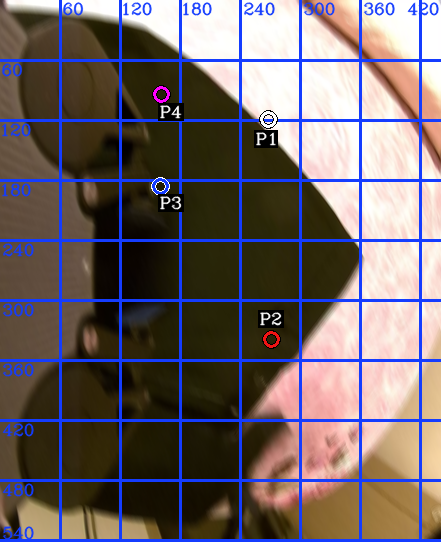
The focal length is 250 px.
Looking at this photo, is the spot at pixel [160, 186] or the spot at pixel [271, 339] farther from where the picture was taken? The spot at pixel [271, 339]
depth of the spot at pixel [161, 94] 14.9 centimetres
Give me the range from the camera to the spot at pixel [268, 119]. 18.6 centimetres
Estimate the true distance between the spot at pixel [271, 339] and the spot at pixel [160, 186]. 15.4 centimetres
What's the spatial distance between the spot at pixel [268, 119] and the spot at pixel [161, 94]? 9.2 centimetres
